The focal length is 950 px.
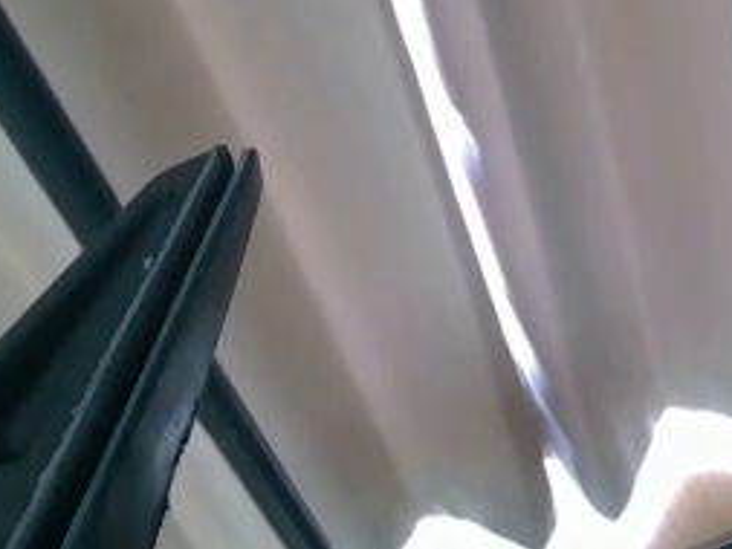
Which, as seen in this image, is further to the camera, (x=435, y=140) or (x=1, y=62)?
(x=435, y=140)

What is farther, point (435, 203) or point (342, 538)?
point (342, 538)

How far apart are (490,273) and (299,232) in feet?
0.454

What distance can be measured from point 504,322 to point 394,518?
0.973 ft

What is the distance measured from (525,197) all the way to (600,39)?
0.117 metres

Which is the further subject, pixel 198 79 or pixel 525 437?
pixel 525 437

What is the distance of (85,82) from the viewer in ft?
1.843

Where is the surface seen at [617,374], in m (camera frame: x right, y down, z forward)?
(0.214, 0.087, 0.792)

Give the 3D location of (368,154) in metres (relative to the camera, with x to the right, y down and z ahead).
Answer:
(0.001, -0.076, 0.601)

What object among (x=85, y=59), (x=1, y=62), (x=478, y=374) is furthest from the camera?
(x=478, y=374)

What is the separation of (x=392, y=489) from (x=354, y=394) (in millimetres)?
133

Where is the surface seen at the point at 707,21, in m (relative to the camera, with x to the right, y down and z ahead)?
(0.212, -0.159, 0.559)

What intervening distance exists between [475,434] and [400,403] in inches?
2.70

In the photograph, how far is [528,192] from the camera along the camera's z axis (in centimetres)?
62.2

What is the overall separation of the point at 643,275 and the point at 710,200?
0.331 feet

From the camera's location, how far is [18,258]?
2.100 feet

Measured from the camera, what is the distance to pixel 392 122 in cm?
57.4

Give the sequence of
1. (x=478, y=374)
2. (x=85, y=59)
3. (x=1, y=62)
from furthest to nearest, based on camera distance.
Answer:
(x=478, y=374), (x=85, y=59), (x=1, y=62)

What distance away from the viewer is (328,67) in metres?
0.560

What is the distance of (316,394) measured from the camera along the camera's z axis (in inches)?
30.68

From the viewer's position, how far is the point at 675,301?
2.513 ft

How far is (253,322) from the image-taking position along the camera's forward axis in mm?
715

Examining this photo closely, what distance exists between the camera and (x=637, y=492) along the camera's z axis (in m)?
0.871
